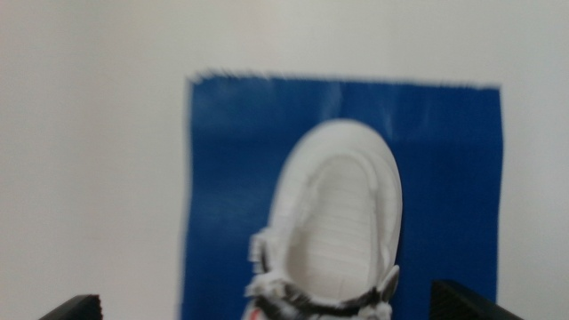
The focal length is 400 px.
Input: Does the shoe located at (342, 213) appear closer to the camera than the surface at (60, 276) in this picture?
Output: Yes.
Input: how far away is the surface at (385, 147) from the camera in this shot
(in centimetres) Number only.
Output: 16.9
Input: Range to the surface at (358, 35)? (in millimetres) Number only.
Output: 171
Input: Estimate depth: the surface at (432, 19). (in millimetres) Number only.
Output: 173
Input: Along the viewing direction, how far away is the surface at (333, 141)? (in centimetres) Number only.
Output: 16.6
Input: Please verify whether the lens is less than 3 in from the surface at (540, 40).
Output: No.
